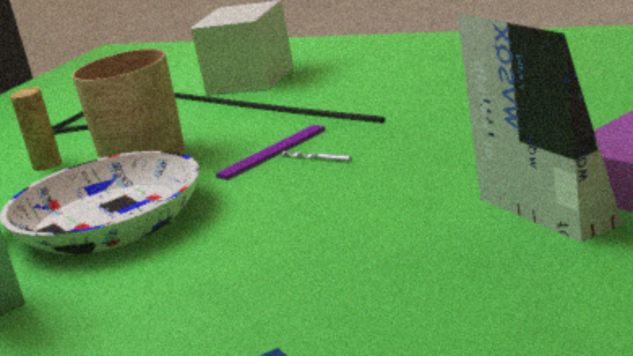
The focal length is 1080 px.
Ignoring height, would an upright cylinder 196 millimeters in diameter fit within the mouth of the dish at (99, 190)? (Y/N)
N
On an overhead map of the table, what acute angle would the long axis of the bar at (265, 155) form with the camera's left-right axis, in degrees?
44
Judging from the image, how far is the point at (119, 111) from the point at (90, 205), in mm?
76
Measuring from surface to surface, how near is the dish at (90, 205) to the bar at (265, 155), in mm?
23
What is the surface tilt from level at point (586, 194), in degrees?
90
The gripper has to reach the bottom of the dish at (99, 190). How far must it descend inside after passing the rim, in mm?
18
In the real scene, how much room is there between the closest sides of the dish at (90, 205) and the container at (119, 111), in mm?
15
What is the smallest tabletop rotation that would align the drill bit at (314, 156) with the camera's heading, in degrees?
50
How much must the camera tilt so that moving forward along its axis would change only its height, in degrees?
69
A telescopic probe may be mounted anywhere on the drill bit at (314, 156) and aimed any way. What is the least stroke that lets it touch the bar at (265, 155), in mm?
7
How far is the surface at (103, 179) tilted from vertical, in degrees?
42
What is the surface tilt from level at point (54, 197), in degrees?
48
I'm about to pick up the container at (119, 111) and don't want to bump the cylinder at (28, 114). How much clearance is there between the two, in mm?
42
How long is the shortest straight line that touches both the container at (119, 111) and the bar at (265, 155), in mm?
60
